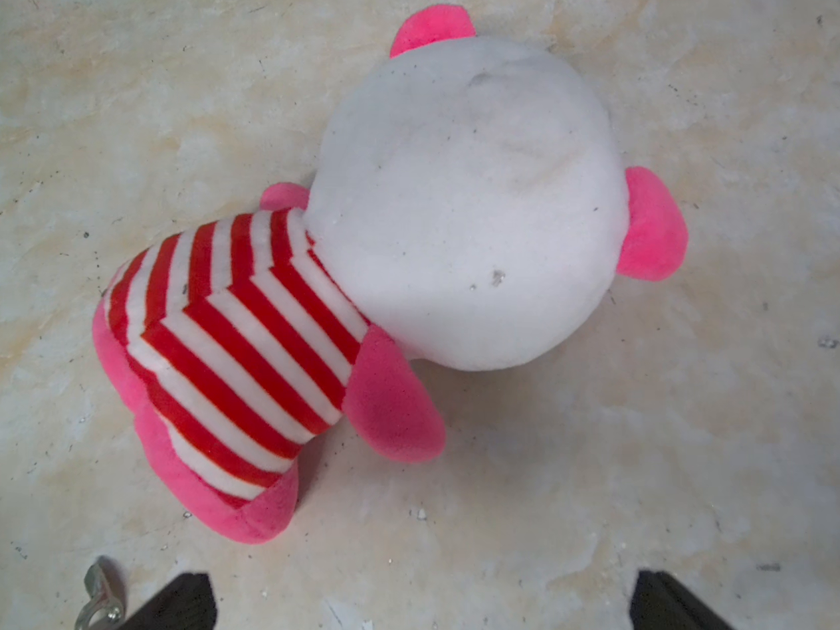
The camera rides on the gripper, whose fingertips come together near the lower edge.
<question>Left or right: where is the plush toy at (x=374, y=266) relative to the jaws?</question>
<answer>Pretty sure it's left.</answer>
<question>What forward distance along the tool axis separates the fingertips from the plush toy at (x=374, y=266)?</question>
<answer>66 mm in the pointing direction.</answer>
